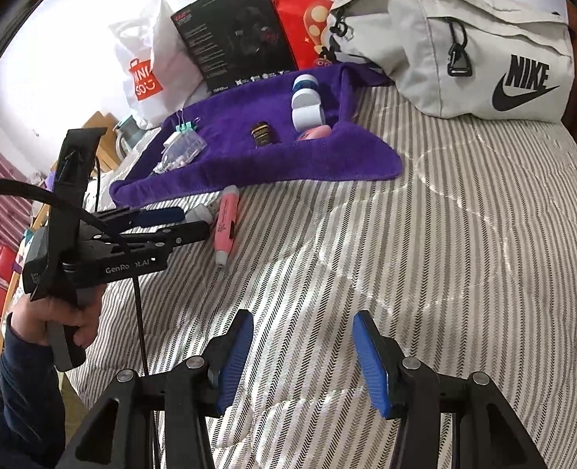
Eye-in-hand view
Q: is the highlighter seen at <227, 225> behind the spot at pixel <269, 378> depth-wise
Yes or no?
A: Yes.
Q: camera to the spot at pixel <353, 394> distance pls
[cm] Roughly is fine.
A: 12 cm.
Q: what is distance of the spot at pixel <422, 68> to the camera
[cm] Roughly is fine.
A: 18 cm.
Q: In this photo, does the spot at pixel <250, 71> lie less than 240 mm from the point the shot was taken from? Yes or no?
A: No.
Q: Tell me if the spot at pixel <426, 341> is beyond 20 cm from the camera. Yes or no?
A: No.
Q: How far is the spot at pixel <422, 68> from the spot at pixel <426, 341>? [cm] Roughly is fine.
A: 25 cm.
